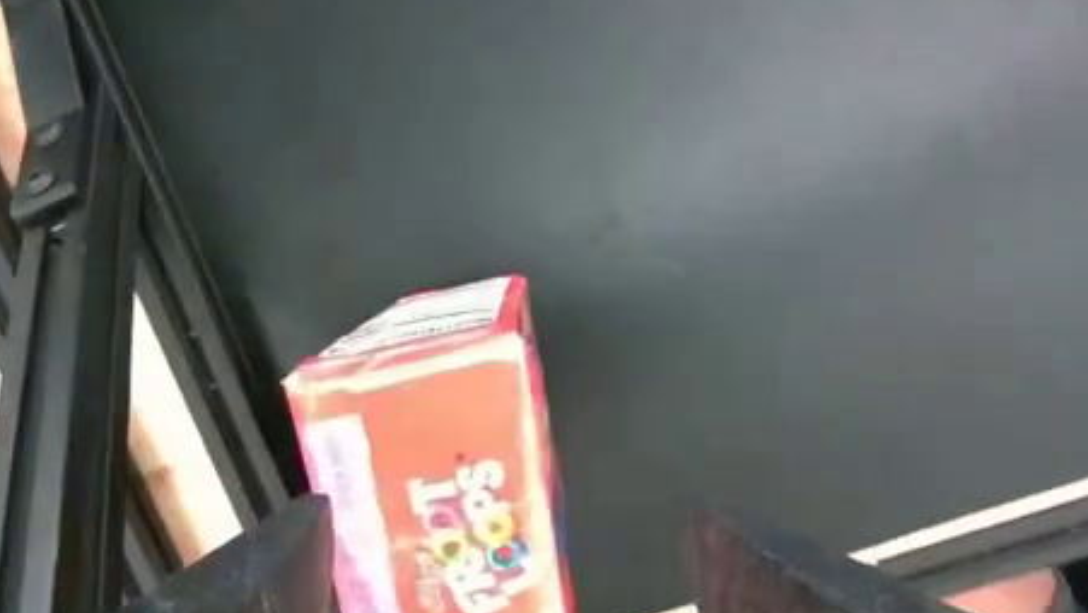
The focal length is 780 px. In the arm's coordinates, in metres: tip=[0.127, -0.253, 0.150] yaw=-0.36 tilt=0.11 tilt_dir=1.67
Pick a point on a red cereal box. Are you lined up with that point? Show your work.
Red cereal box: pixel (416, 399)
Spot straight below the gripper: (507, 463)
Error right in the picture: about -0.015 m
Error up in the picture: about 0.011 m
Picture right, in the arm's axes = (cos(yaw), sin(yaw)) = (cos(-0.36), sin(-0.36)) = (0.936, -0.352)
Picture up, in the arm's axes = (-sin(yaw), cos(yaw)) = (0.352, 0.936)
Move = error right * picture right + error up * picture up = -0.015 * (0.936, -0.352) + 0.011 * (0.352, 0.936) = (-0.010, 0.016) m
Goal = tip + move = (0.127, -0.253) + (-0.010, 0.016) = (0.117, -0.237) m
Distance to move = sqrt((-0.010)^2 + 0.016^2) = 0.019 m
Lined up (within 0.02 m)? 0.019 < 0.02, so yes
